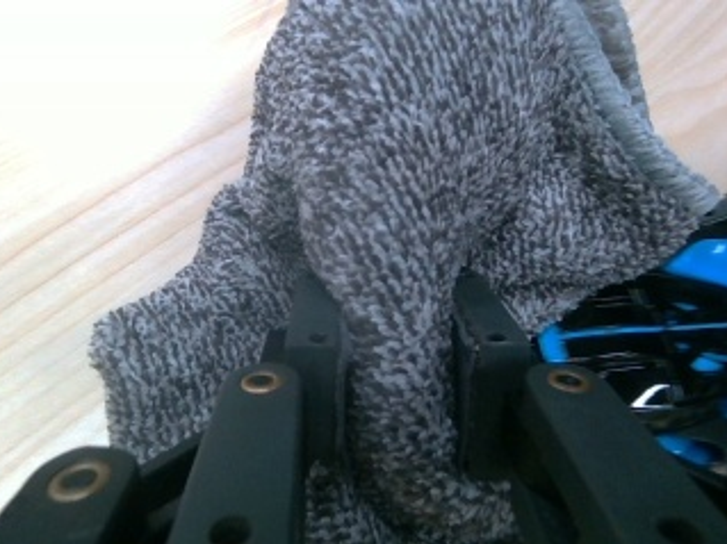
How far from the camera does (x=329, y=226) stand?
0.257 ft

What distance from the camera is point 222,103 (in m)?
0.175

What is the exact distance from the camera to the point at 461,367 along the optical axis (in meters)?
0.077

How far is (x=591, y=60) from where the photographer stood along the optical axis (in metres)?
0.090

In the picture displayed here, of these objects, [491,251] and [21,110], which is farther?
[21,110]

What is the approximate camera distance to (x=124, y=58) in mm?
179

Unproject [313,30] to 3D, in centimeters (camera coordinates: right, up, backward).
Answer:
(-0.8, 4.0, -8.0)

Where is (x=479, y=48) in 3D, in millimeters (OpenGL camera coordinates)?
(19, 36, -81)

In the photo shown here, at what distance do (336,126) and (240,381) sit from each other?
41 mm

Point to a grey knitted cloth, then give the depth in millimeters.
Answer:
(427,171), 79 millimeters

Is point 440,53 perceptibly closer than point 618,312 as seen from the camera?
Yes

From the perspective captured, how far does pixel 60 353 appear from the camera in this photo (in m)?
0.129

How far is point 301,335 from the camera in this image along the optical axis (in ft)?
0.245

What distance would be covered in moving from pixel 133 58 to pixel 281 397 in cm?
16.8

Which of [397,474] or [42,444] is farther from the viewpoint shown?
[42,444]

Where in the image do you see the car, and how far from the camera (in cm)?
(721, 331), 12.3 cm

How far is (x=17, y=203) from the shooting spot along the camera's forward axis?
5.76 inches

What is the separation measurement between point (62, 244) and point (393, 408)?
119 mm

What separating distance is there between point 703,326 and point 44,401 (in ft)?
0.542
